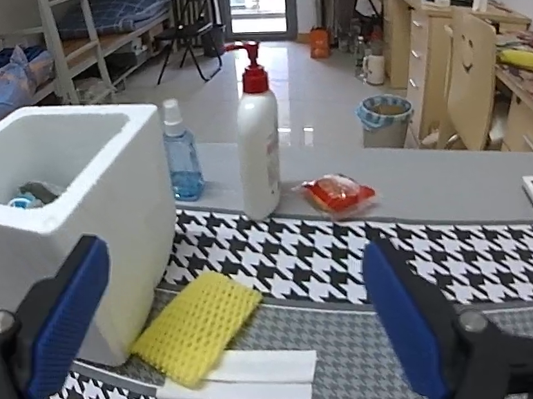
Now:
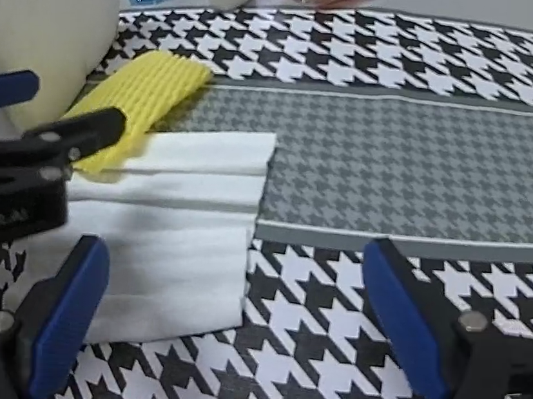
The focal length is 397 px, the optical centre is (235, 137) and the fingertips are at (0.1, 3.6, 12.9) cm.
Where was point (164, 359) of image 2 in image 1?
out of view
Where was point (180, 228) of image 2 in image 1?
out of view
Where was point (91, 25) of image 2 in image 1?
[159, 247]
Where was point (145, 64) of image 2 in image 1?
[208, 286]
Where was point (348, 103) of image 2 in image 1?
[364, 321]
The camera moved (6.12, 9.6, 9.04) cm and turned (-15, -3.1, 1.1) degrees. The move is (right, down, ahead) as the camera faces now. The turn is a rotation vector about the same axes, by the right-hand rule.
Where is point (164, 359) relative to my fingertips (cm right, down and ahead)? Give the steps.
In image 1: out of view, so can't triangulate
Depth by eye ≈ 14.2 cm
Right of the camera ≈ -2.9 cm
Down from the camera ≈ 9.1 cm
Offset = (right, down, depth) − fingertips = (-2.9, 9.1, 14.2) − (0.1, 3.6, 12.9) = (-3.0, 5.5, 1.3) cm
Between the fingers? no
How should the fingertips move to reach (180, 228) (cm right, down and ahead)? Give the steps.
In image 1: out of view, so can't triangulate
Depth by eye ≈ 18.7 cm
Right of the camera ≈ -2.7 cm
Down from the camera ≈ 4.4 cm
Offset = (right, down, depth) − fingertips = (-2.7, 4.4, 18.7) − (0.1, 3.6, 12.9) = (-2.8, 0.8, 5.8) cm
Between the fingers? no
